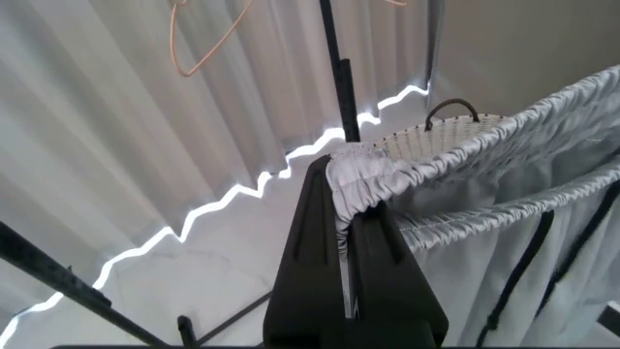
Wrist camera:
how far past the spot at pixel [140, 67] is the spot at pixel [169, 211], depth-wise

0.30 m.

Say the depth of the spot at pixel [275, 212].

1.42 m.

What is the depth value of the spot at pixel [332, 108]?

1.63 m.

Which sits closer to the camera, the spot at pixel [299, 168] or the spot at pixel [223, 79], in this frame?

The spot at pixel [223, 79].

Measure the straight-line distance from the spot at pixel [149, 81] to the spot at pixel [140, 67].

0.06 m.

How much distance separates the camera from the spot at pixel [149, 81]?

1.11 m.

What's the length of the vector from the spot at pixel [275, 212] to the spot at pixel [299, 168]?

0.30 m.

